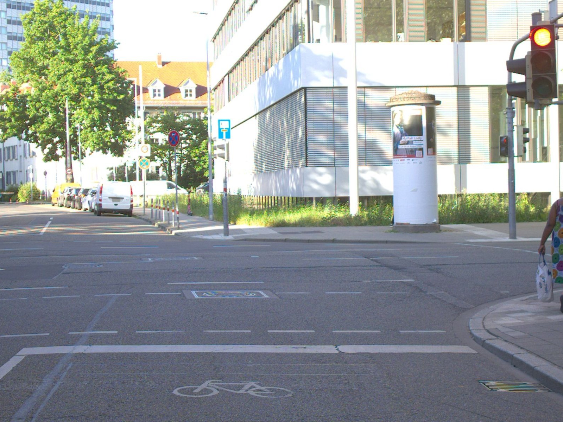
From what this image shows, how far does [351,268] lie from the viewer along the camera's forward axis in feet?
70.5

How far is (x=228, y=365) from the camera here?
34.2 ft

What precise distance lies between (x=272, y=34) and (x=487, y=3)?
15382mm

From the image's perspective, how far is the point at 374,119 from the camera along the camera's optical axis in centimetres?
4736

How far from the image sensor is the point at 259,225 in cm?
4158

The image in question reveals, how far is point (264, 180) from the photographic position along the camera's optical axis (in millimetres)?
64708

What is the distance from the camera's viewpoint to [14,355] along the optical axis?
36.7 ft

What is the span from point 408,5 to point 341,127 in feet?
26.9

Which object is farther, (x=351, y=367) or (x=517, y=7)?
(x=517, y=7)

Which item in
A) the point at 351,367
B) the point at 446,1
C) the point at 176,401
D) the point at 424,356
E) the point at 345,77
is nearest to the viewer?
the point at 176,401

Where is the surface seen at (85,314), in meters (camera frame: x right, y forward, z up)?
(-2.36, 14.51, -1.24)

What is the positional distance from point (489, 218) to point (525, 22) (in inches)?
435

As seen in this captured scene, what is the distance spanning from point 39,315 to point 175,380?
5172 millimetres

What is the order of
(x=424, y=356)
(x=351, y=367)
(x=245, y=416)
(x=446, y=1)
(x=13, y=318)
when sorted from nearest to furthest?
(x=245, y=416), (x=351, y=367), (x=424, y=356), (x=13, y=318), (x=446, y=1)

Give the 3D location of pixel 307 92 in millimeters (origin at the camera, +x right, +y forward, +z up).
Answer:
(1070, 48959, 4780)

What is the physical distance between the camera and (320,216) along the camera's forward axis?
41.2 m

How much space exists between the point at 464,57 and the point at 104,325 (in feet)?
119

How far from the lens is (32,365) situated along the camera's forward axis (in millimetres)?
10552

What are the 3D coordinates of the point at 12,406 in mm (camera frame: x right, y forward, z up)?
(-1904, 8530, -1377)

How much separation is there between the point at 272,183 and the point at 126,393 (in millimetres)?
51934

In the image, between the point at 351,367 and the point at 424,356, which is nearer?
the point at 351,367

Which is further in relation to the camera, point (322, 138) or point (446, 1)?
point (446, 1)

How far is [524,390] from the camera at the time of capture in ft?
31.2
